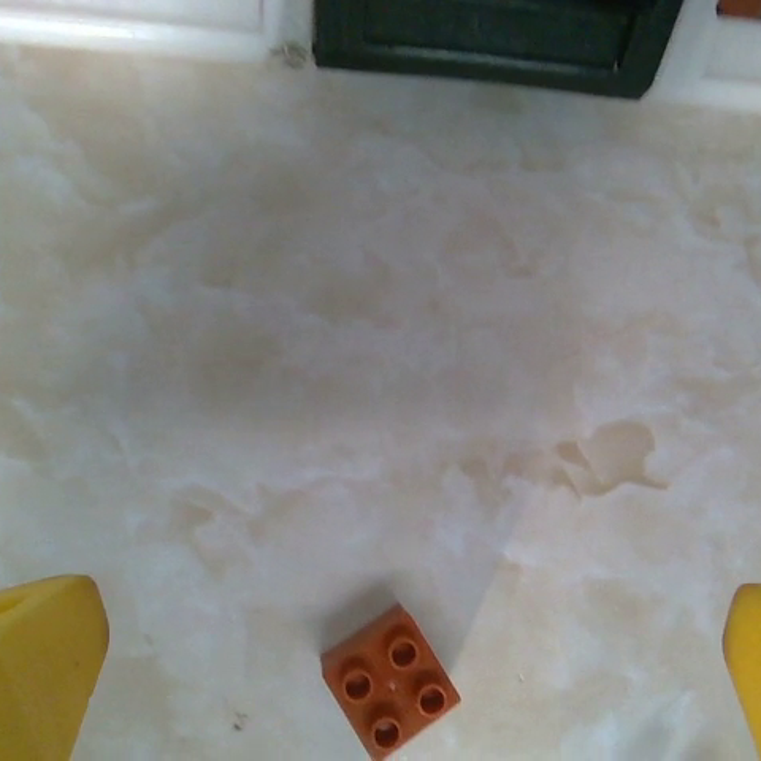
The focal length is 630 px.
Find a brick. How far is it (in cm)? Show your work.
Pixel: (390, 680)
Opposite edges: (356, 633), (420, 731)
Size in pixels = √((420 - 356)² + (731 - 633)²) = 117 px
Physical size ≈ 3.4 cm
Depth = focal length · physical size / size in pixels = 630 · 3.4 / 117 = 18.3 cm
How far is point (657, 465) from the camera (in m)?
0.234
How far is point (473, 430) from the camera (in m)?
0.224
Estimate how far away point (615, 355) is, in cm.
23.8
